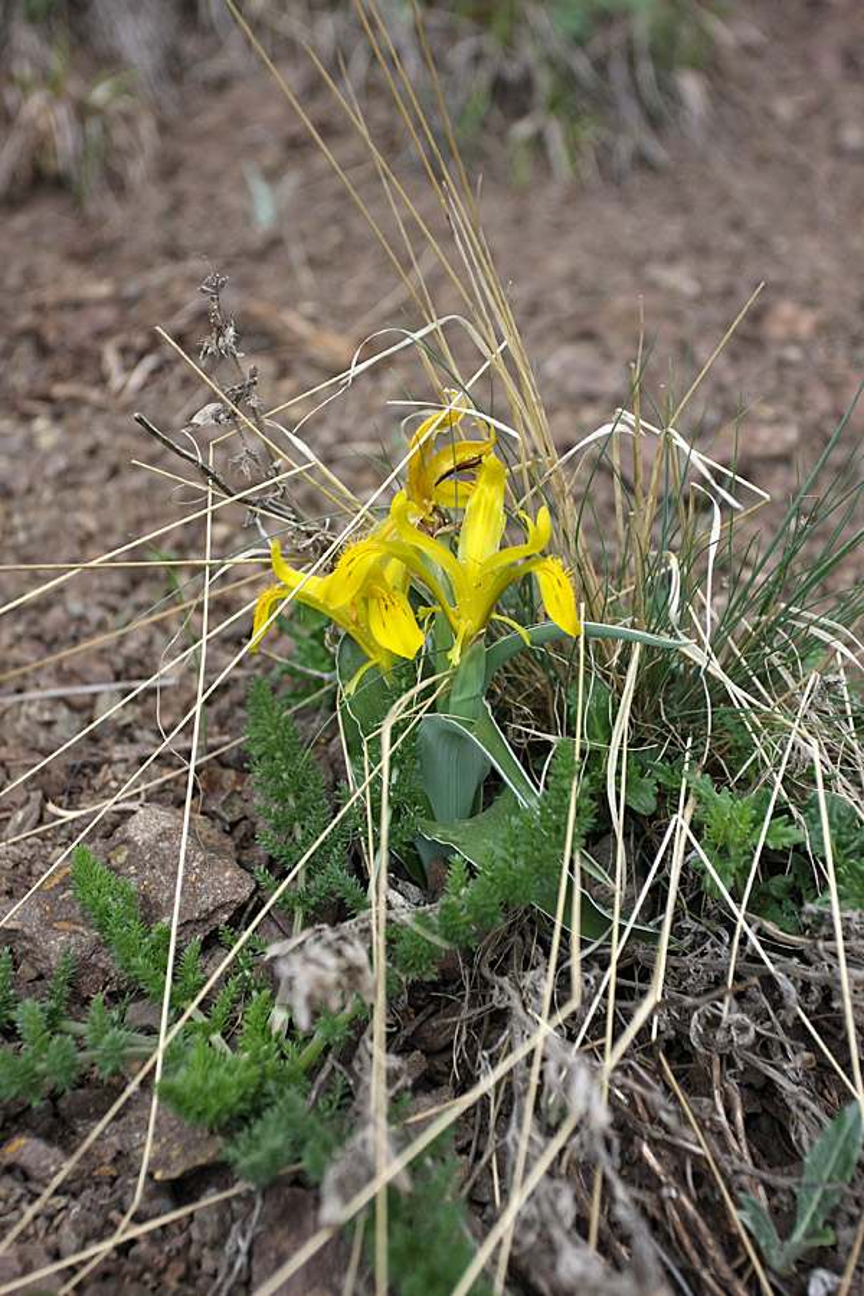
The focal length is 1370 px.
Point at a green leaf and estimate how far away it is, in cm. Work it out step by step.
Location: (496, 843)
Edge pixels: (421, 820), (651, 941)
Size in pixels = √((651 - 421)² + (941 - 820)²) = 260 px
Physical size ≈ 5.3 cm
Distance = focal length · physical size / size in pixels = 1370 · 5.3 / 260 = 27.9 cm
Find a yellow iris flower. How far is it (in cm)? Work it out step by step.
Location: (429, 558)
Edge pixels: (251, 647), (545, 509)
Size in pixels = √((545 - 251)² + (647 - 509)²) = 325 px
Physical size ≈ 6.5 cm
Distance = focal length · physical size / size in pixels = 1370 · 6.5 / 325 = 27.4 cm
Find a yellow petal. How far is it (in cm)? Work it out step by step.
Location: (483, 517)
Edge pixels: (470, 579), (494, 455)
Size in pixels = √((494 - 470)² + (579 - 455)²) = 126 px
Physical size ≈ 2.5 cm
Distance = focal length · physical size / size in pixels = 1370 · 2.5 / 126 = 27.2 cm
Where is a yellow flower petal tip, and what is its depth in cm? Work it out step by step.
Location: (558, 595)
Edge pixels: (545, 559), (573, 637)
Size in pixels = √((573 - 545)² + (637 - 559)²) = 83 px
Physical size ≈ 1.5 cm
Distance = focal length · physical size / size in pixels = 1370 · 1.5 / 83 = 24.8 cm
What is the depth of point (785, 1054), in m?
0.28
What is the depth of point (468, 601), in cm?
27.3
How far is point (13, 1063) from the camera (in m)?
0.25
